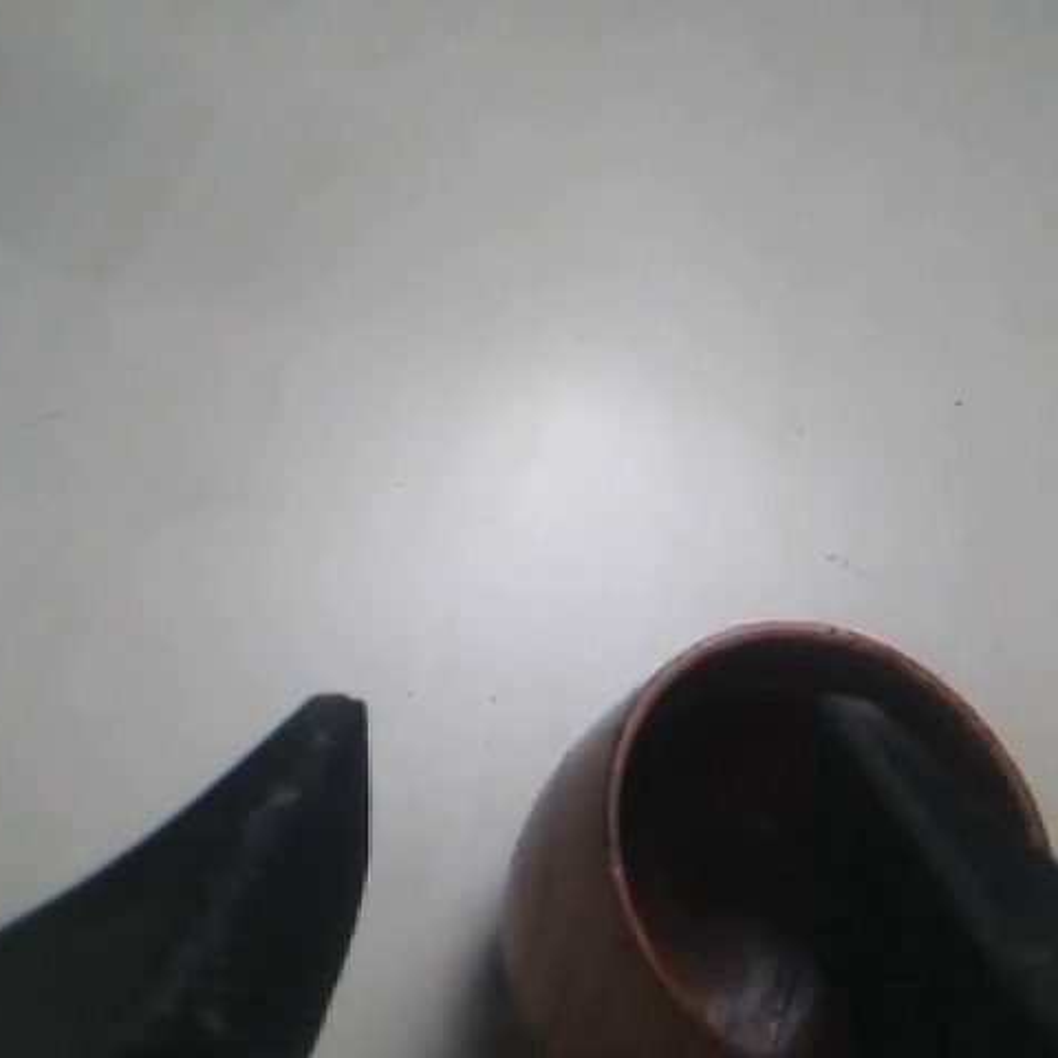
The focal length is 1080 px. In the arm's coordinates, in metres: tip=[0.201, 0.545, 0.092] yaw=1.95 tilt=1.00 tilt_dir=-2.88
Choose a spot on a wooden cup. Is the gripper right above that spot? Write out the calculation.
Wooden cup: pixel (583, 882)
Going straight down, the gripper lands at: (523, 903)
Error right in the image ≈ 0.006 m
Error up in the image ≈ -0.001 m
Image right, in the arm's axes = (cos(yaw), sin(yaw)) = (cos(1.95), sin(1.95)) = (-0.370, 0.929)
Image up, in the arm's axes = (-sin(yaw), cos(yaw)) = (-0.929, -0.370)
Move = error right × image right + error up × image up = 0.006 × (-0.370, 0.929) + (-0.001) × (-0.929, -0.370) = (-0.001, 0.006) m
New position = tip + move = (0.201, 0.545) + (-0.001, 0.006) = (0.200, 0.551) m
Length of the move = √((-0.001)² + 0.006²) = 0.006 m
Lined up (within 0.02 m)? 0.006 < 0.02, so yes
